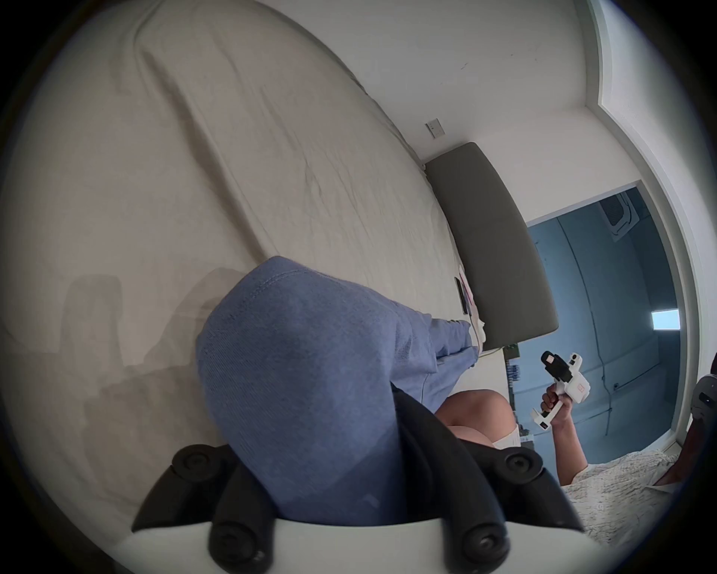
**Question:** Which object has the greater depth, pixel (x=332, y=225) or pixel (x=509, y=203)? Answer in a sentence.
**Answer:** Pixel (x=509, y=203), it's more distant.

**Question:** Which is further off, pixel (x=478, y=153) or pixel (x=519, y=304)? Answer in a sentence.
**Answer:** Pixel (x=478, y=153) is farther.

**Question:** How far does the camera sit from pixel (x=358, y=254), in metres? A rough figure will do. Tell me briefly.
**Answer:** About 0.26 meters from the camera.

